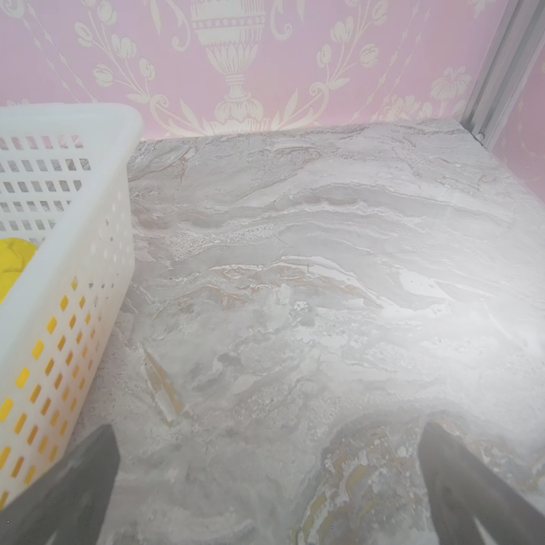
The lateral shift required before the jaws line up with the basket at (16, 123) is 163 mm left.
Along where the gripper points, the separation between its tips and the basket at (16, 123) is 161 mm.
